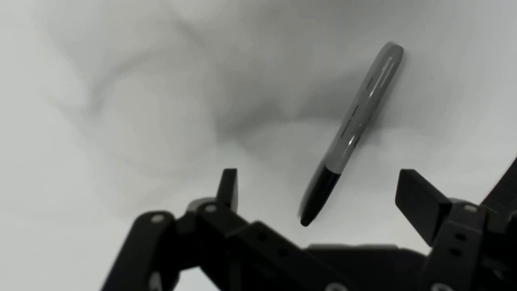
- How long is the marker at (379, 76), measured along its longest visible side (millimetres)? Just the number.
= 138
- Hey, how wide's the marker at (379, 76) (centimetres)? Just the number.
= 1.5
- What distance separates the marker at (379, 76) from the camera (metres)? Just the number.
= 0.182
